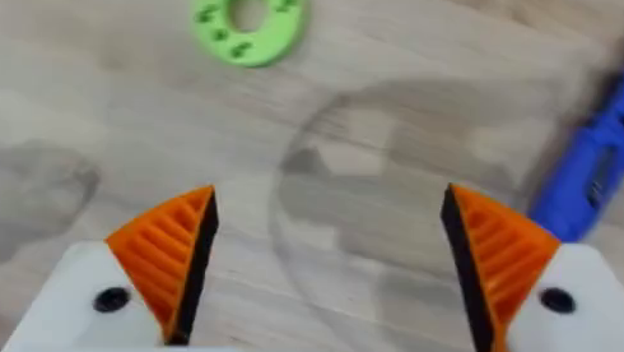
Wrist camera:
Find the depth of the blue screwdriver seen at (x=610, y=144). 344 mm
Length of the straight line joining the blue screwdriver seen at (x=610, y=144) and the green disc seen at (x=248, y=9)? 302 mm
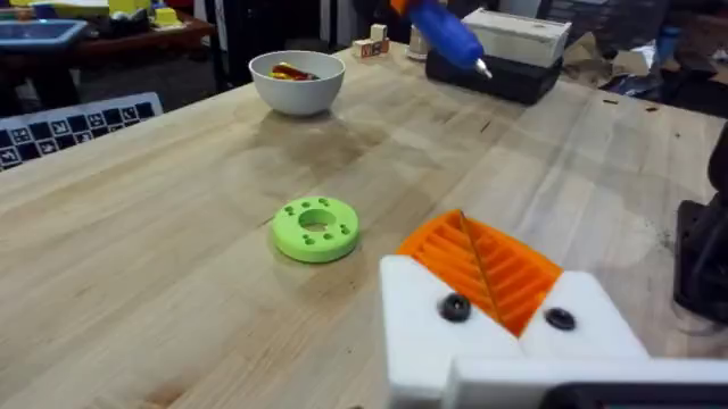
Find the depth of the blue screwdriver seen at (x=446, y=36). 510 mm
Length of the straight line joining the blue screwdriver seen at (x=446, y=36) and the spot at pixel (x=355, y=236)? 282 mm
